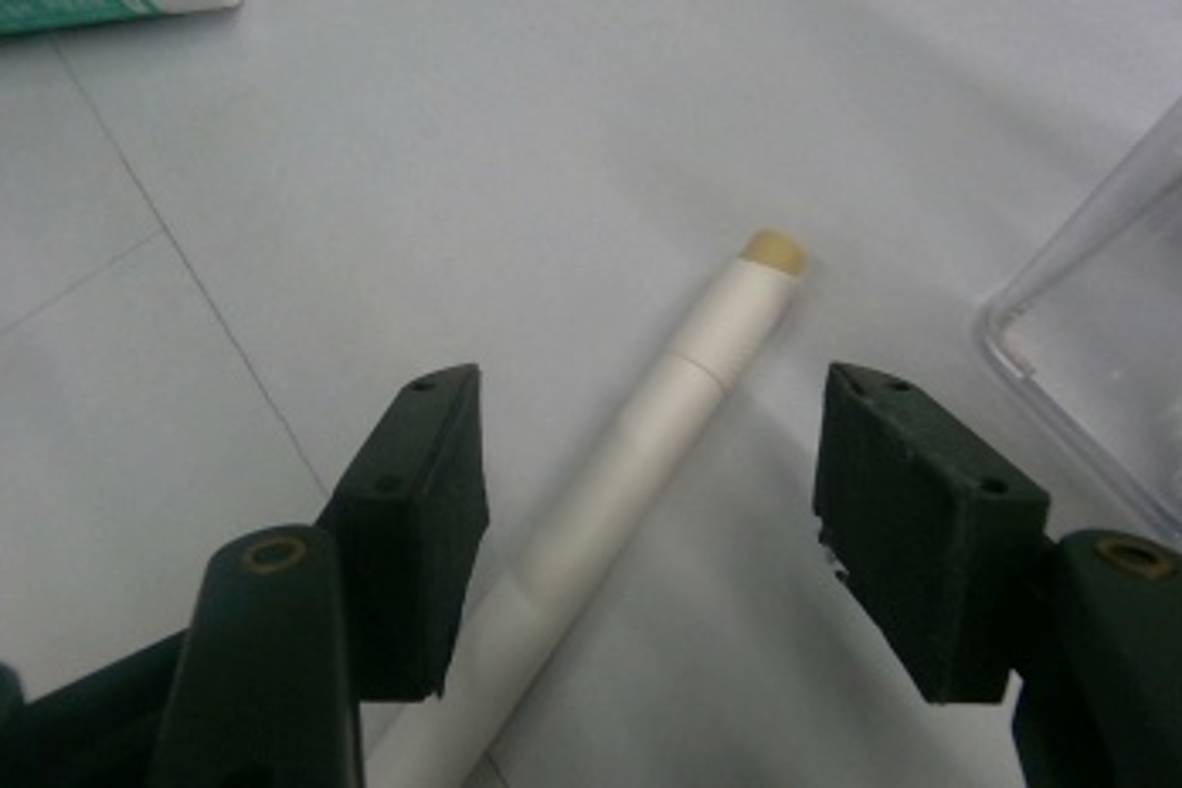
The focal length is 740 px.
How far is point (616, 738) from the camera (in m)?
0.107
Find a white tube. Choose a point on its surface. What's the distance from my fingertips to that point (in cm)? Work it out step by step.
Where the fingertips would meet: pixel (644, 435), depth ~ 11.2 cm
White tube: pixel (436, 745), depth ~ 9.9 cm
Forward = object depth - fingertip depth = 9.9 - 11.2 = -1.3 cm
Right of the fingertips ~ -2.9 cm
Down from the fingertips ~ 4.1 cm
Distance = sqrt(forward**2 + right**2 + down**2) = sqrt((-1.3)**2 + (-2.9)**2 + 4.1**2) = 5.2 cm
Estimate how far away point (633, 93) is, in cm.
14.8
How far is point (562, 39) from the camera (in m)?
0.155
